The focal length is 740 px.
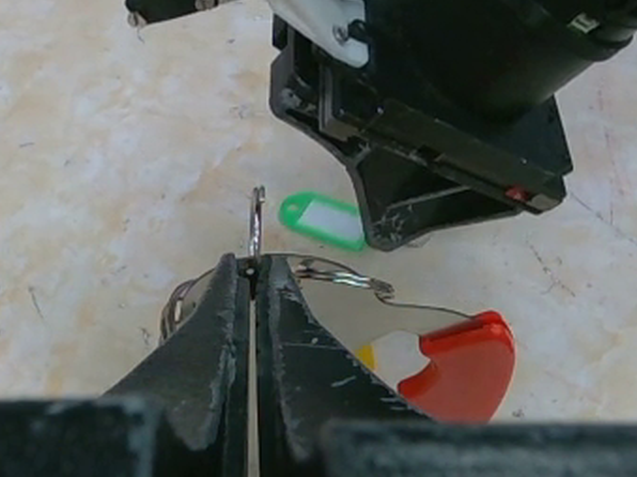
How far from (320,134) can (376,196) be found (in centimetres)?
5.6

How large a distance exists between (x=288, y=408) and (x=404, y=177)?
0.639ft

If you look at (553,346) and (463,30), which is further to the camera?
(553,346)

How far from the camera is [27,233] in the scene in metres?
0.34

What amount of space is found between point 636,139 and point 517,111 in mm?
168

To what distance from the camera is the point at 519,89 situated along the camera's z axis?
0.690 ft

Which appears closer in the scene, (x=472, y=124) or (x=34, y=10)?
(x=472, y=124)

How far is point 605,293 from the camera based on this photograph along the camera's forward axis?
312 mm

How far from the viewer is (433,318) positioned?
180 millimetres

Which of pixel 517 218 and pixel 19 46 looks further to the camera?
pixel 19 46

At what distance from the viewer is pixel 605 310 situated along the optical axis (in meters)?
0.31

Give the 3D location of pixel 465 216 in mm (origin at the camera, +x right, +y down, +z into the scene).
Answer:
(54, -9, 280)

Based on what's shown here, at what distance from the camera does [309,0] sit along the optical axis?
0.619ft

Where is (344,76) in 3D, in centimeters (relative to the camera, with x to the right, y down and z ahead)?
(0.7, -4.4, 19.7)

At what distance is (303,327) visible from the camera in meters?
0.11

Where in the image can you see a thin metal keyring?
[258,222]

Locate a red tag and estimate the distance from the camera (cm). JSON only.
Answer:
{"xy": [463, 363], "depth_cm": 18.1}

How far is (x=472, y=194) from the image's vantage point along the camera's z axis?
27.4 centimetres

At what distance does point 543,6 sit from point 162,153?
0.23 metres
